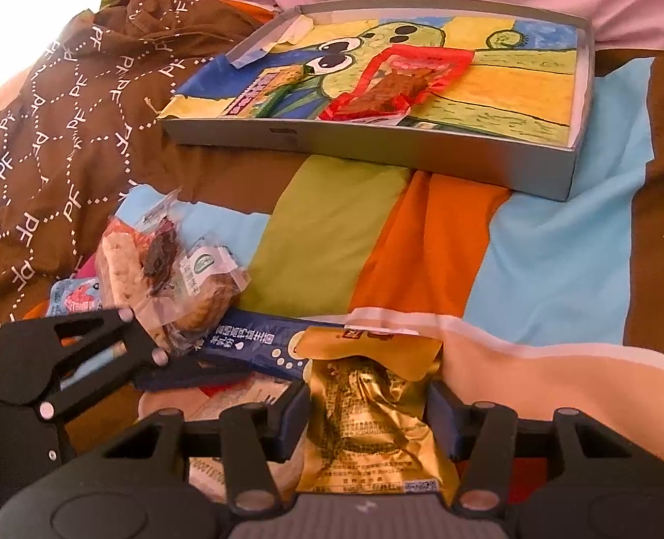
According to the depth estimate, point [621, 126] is 16 centimeters from the camera.
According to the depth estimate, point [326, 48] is 37 centimeters from the camera.
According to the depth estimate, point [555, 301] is 15 centimeters from the camera.
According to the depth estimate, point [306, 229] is 23 centimeters from the camera.
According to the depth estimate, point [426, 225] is 20 centimeters from the camera.
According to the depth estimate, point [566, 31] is 26 centimeters from the camera.
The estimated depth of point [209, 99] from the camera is 35 centimeters.
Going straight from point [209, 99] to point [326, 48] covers 14 centimeters.
